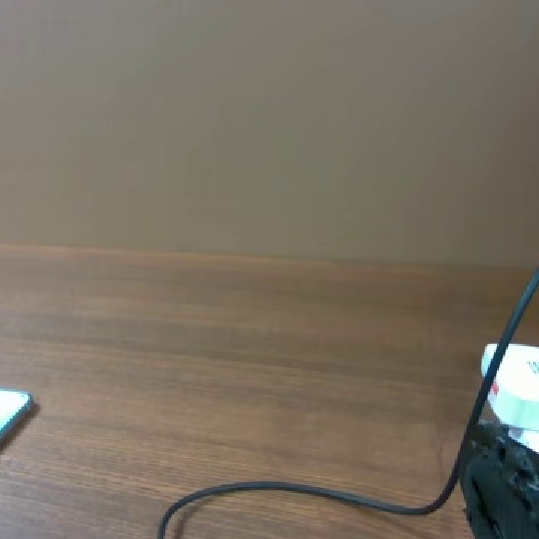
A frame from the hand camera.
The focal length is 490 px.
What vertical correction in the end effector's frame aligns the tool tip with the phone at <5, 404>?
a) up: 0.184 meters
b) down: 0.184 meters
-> b
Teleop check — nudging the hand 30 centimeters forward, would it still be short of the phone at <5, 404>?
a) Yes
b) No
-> b
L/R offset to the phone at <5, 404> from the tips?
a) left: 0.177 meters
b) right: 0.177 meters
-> a
